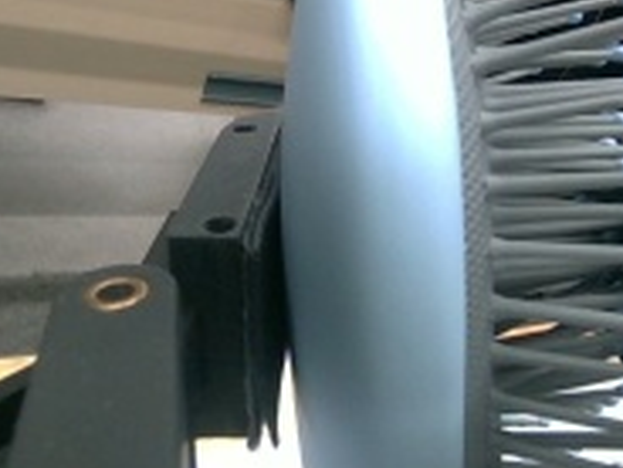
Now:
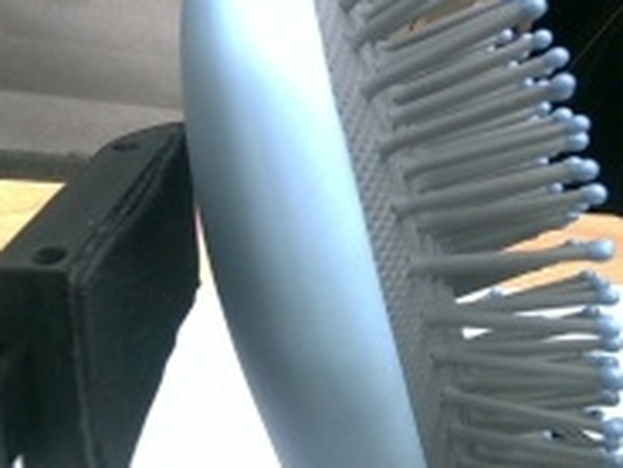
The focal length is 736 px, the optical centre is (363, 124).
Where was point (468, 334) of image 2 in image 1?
moved
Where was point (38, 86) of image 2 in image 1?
out of view
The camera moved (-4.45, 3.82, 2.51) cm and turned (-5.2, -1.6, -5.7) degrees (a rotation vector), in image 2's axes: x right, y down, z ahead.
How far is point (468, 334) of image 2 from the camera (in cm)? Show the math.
Same point in image 1: it moved, so can't triangulate
Estimated depth ≈ 7.2 cm
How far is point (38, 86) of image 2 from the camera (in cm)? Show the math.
Same point in image 1: out of view, so can't triangulate
Estimated depth ≈ 151.4 cm
